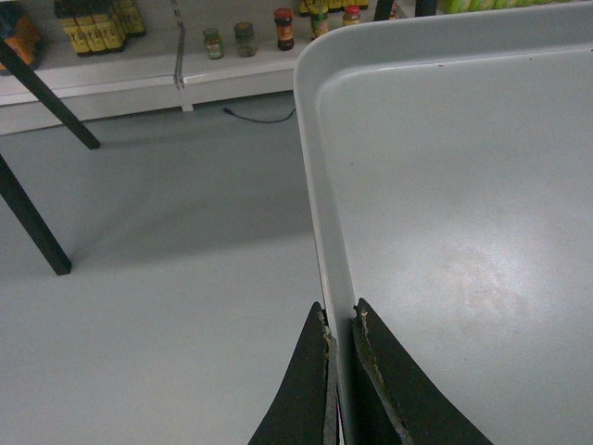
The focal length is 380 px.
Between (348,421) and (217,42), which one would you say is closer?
(348,421)

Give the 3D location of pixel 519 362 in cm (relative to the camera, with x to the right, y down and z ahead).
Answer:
(5.7, 3.5, 9.8)

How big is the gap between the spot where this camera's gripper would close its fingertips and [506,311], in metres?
0.049

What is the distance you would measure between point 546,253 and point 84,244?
123.6 cm

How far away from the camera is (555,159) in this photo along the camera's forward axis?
5.17 inches

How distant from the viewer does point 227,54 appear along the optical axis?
142.8 centimetres

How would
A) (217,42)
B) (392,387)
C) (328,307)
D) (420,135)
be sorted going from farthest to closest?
(217,42)
(420,135)
(328,307)
(392,387)

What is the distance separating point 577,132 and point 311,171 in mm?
105

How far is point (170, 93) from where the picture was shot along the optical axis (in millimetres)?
1402

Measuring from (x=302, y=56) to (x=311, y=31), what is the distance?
57.10 inches

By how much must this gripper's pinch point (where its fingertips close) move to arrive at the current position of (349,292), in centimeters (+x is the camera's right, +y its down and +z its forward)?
(0.4, -0.5, 0.5)

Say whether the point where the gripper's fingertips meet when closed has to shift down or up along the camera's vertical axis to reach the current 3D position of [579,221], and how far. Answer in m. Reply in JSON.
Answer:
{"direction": "up", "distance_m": 0.025}

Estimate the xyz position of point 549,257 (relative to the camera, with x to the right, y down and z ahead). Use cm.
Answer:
(7.5, 0.8, 11.2)

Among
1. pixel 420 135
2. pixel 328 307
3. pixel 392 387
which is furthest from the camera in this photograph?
pixel 420 135

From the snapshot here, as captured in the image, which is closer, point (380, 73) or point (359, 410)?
point (359, 410)

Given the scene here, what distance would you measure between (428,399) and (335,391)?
0.059ft

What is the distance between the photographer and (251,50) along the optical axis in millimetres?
1391

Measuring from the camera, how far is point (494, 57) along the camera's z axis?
0.158 meters

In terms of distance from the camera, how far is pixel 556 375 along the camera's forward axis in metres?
0.095

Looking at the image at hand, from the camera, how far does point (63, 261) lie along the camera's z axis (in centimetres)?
103.3

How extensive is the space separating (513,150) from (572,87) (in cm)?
4.4

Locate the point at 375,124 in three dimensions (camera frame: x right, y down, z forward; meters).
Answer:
(0.028, -0.041, 0.145)

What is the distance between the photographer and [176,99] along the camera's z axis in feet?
4.684

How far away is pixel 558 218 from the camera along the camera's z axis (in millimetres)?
119

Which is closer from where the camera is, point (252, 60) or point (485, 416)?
point (485, 416)

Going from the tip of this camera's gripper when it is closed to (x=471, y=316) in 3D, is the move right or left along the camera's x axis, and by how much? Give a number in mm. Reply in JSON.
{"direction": "right", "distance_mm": 39}

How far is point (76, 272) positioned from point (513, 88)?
1.175 m
